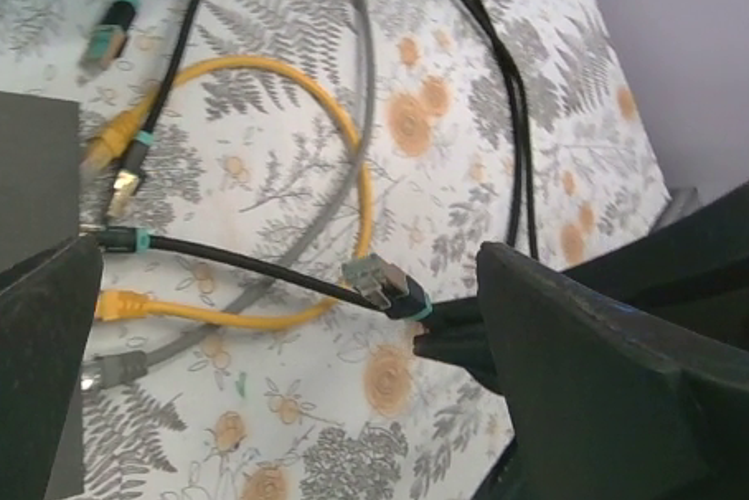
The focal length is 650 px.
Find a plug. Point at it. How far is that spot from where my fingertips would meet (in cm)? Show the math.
Where the fingertips would meet: at (286, 254), depth ≈ 14.9 cm
Plug: at (380, 281), depth ≈ 19.3 cm
Ahead = object depth − fingertip depth = 19.3 − 14.9 = 4.4 cm
Right of the fingertips ≈ 2.8 cm
Down from the fingertips ≈ 1.3 cm
Total distance = √(ahead² + right² + down²) = √(4.4² + 2.8² + 1.3²) = 5.4 cm
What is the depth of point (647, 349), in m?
0.084
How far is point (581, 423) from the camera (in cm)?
9.6
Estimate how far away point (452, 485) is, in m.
0.415
